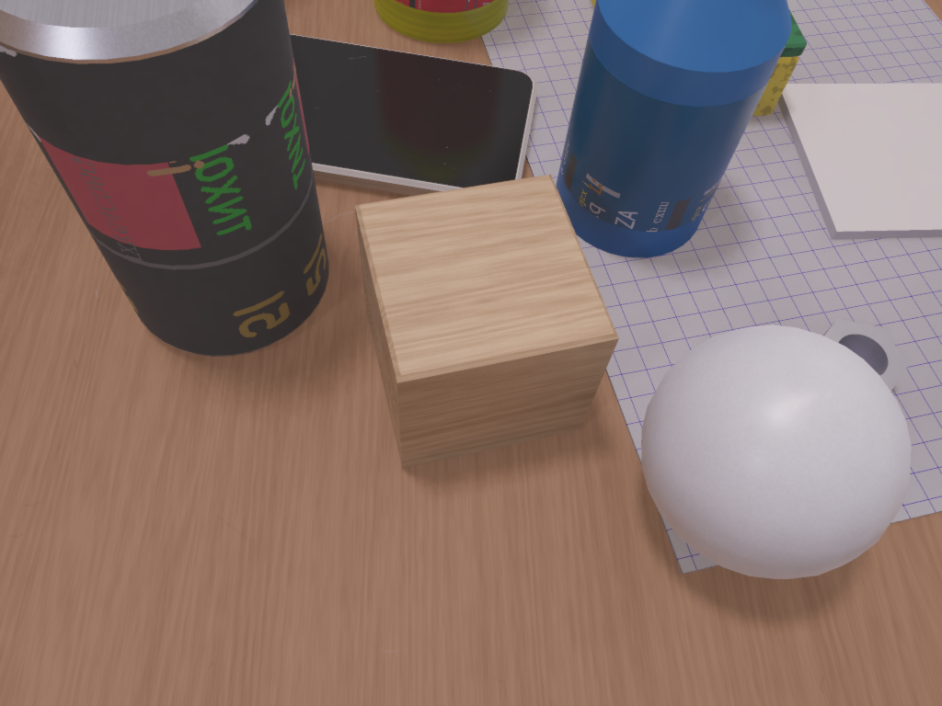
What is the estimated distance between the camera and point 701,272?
0.28 meters

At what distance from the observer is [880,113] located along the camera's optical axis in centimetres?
31.9

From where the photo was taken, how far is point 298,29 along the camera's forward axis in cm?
33.4

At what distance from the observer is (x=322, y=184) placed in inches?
11.42

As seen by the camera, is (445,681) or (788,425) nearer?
(788,425)

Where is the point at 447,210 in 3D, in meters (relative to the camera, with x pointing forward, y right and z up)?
(0.212, -0.006, 0.039)

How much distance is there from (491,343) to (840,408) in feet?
0.27

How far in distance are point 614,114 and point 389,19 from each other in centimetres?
14.8

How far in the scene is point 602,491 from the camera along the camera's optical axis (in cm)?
23.4

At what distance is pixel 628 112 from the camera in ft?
0.74

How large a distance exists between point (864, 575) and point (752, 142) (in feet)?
0.57

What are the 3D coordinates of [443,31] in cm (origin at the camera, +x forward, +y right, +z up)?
(32.8, -1.2, 13.8)

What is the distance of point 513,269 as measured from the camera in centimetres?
20.3

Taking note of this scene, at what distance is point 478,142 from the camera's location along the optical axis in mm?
292

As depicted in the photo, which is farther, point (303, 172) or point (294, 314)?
point (294, 314)

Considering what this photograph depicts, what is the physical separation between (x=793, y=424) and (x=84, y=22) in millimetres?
170

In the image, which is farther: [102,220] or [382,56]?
[382,56]
